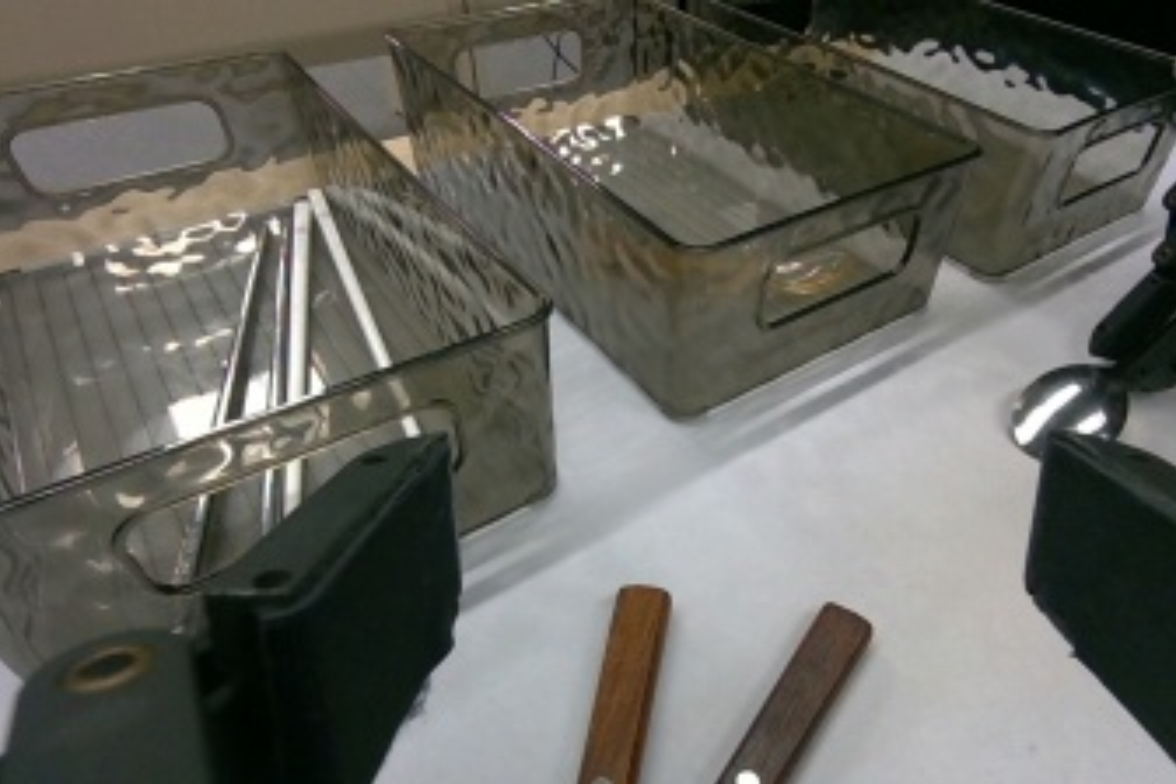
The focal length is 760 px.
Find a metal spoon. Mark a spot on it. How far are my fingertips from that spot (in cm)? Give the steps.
Where the fingertips would meet: at (750, 471), depth ~ 11.4 cm
Metal spoon: at (1076, 400), depth ~ 29.8 cm
Ahead = object depth - fingertip depth = 29.8 - 11.4 = 18.4 cm
Right of the fingertips ~ 14.4 cm
Down from the fingertips ~ -1.6 cm
Straight-line distance = sqrt(ahead**2 + right**2 + down**2) = sqrt(18.4**2 + 14.4**2 + (-1.6)**2) = 23.4 cm
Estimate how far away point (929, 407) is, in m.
0.307
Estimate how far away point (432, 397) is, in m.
0.203
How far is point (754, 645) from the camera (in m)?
0.225
